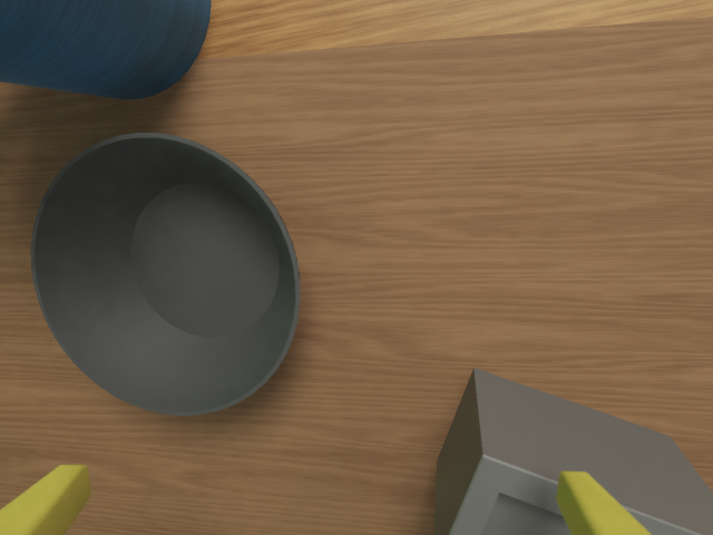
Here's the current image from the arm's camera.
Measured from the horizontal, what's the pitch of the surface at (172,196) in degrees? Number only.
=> 0
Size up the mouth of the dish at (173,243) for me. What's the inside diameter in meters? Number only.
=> 0.09
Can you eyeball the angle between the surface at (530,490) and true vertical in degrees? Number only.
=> 90
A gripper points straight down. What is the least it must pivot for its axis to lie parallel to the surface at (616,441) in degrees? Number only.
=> 0
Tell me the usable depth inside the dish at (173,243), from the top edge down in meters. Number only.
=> 0.03
